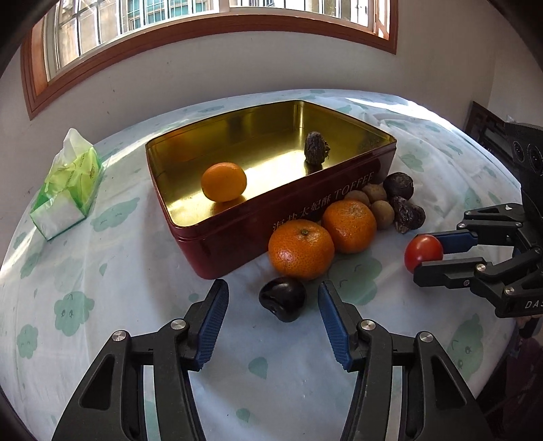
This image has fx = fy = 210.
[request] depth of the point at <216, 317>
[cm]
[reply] 9 centimetres
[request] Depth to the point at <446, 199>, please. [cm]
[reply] 19 centimetres
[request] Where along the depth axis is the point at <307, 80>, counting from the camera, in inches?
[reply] 25 inches
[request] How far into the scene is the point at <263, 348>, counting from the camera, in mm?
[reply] 107 millimetres
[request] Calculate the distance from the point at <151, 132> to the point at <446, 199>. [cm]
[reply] 53 centimetres
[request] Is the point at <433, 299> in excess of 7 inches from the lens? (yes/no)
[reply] No
